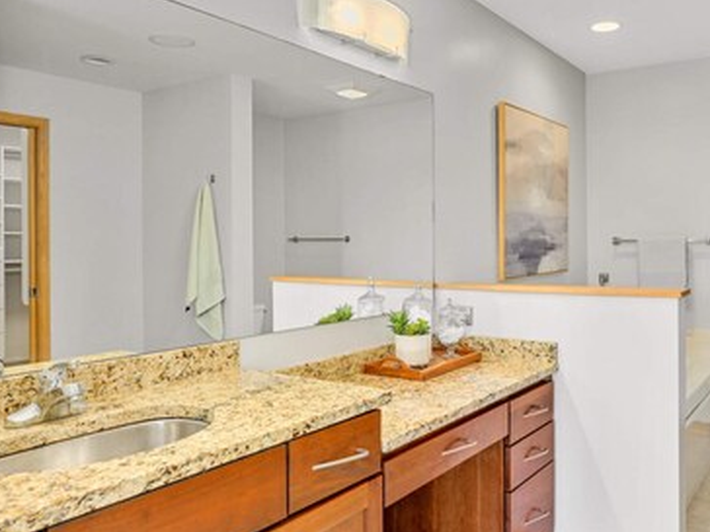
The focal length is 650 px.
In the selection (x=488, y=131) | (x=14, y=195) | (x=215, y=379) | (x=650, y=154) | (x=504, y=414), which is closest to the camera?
(x=14, y=195)

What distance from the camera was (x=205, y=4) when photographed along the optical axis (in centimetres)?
186

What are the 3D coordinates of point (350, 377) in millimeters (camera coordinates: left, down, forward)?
(7, 402, 2397)

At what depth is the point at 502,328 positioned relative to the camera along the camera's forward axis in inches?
102

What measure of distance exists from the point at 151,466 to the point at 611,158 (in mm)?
3840

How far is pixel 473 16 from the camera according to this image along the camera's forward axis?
299 cm

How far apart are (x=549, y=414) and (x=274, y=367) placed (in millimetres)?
1085

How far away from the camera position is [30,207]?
1547 millimetres

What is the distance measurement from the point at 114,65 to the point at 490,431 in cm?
153

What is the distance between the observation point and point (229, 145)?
1.94 metres

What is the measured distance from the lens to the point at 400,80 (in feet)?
8.39

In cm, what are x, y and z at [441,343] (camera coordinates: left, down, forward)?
(-36, 32, 263)

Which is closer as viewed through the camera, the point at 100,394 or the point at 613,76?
the point at 100,394

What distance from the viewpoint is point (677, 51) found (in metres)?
3.68

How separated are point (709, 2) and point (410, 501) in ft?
8.83

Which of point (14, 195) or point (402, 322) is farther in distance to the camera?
point (402, 322)

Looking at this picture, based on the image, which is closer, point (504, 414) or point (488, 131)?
point (504, 414)

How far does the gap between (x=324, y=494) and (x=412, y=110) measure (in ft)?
5.53

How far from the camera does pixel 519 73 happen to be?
341 cm

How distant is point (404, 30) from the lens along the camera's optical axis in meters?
2.51

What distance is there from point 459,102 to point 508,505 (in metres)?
1.73

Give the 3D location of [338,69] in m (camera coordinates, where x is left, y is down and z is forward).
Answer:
(0.05, -0.70, 2.29)

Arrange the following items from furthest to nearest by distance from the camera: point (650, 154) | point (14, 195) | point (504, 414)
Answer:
point (650, 154), point (504, 414), point (14, 195)
